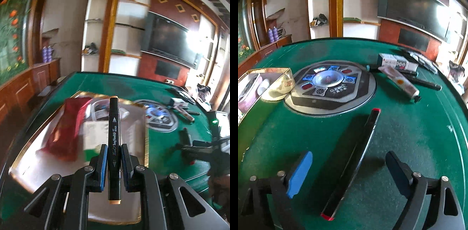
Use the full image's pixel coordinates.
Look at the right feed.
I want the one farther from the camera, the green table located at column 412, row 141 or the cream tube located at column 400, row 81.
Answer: cream tube
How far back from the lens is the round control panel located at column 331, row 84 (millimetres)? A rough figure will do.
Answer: 198
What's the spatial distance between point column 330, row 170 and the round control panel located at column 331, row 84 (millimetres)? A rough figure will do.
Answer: 150
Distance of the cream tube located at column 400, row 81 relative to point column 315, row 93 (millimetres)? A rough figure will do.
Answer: 160
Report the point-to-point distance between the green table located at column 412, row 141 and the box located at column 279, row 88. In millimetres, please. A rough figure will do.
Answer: 231
